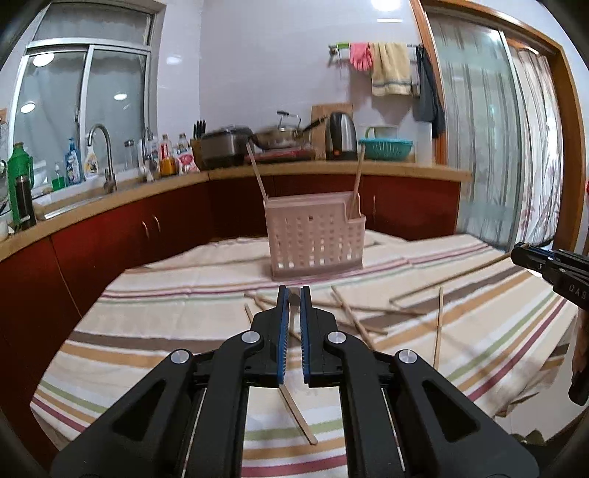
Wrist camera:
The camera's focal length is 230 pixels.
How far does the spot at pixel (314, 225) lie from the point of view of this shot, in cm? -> 38.8
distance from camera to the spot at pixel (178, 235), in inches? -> 34.3
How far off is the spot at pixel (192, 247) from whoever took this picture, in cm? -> 95.0
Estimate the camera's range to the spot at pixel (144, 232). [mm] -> 707
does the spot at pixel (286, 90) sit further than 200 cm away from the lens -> no
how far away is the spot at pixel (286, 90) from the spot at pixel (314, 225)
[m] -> 1.292
